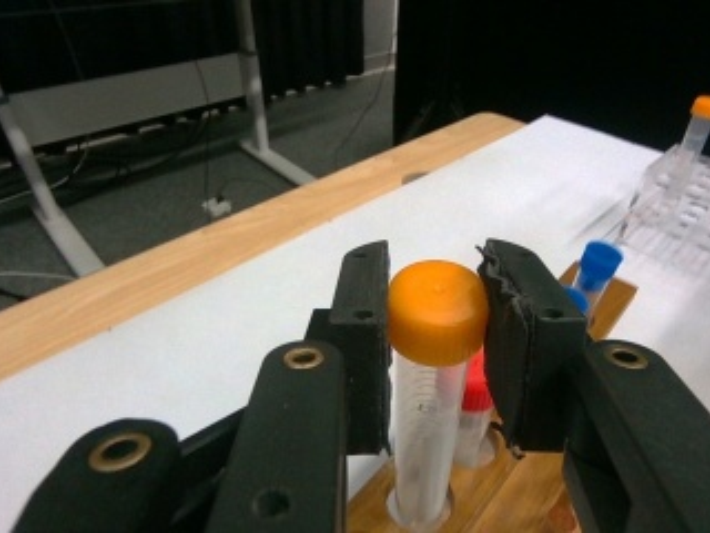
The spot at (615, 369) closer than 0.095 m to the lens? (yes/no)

Yes

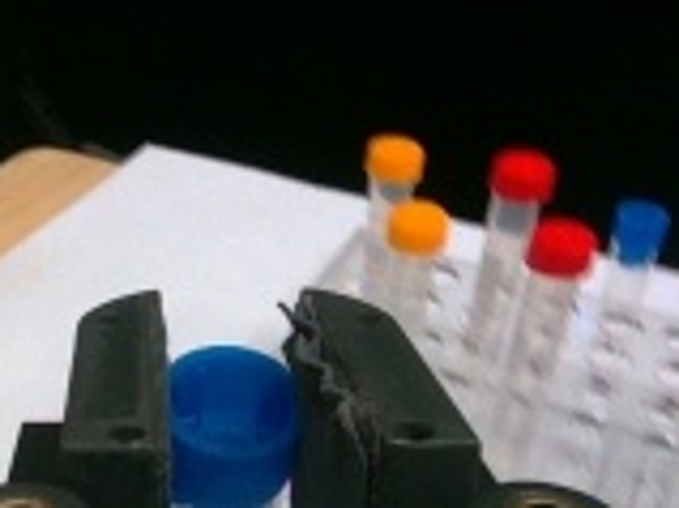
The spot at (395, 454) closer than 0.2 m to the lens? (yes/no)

Yes

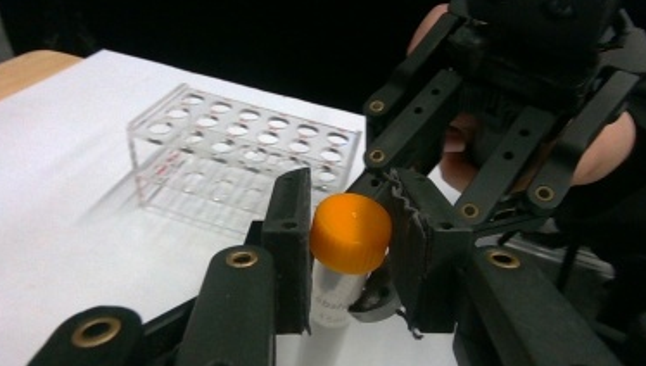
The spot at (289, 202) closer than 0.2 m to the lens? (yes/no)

Yes

